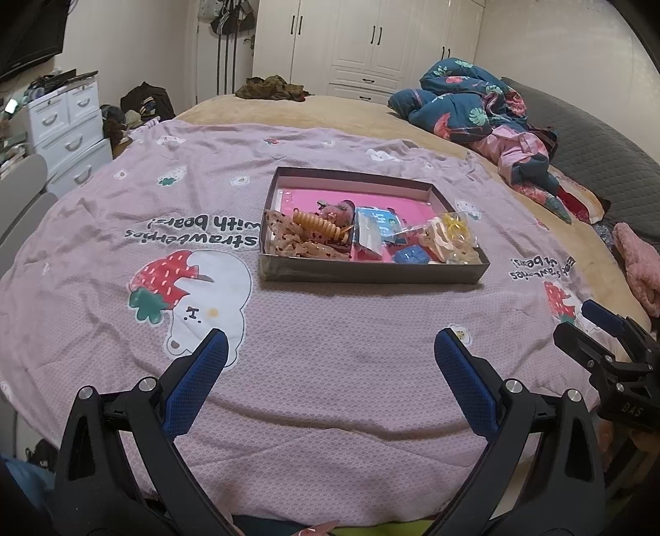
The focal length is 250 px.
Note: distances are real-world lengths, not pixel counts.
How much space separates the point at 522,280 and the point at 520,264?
54 millimetres

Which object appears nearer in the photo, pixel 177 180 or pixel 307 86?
pixel 177 180

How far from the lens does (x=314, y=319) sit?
24.9cm

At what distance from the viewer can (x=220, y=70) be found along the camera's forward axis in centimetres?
226.6

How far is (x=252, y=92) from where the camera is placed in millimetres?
1132

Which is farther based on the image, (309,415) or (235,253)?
(235,253)

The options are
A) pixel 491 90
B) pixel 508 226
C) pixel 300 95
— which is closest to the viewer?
pixel 508 226

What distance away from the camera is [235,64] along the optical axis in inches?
87.94

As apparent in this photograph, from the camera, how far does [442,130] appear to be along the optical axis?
1032 mm

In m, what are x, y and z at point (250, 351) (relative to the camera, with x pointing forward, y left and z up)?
(0.210, 0.071, -0.079)

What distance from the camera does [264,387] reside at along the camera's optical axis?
0.617 feet

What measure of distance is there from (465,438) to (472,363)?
0.17 meters

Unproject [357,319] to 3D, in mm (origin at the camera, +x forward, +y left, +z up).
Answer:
(256, -29, -58)

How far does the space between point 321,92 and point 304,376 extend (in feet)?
8.92

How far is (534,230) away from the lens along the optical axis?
1.491ft

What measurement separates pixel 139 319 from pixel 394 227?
1.201ft

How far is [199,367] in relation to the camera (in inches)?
3.14
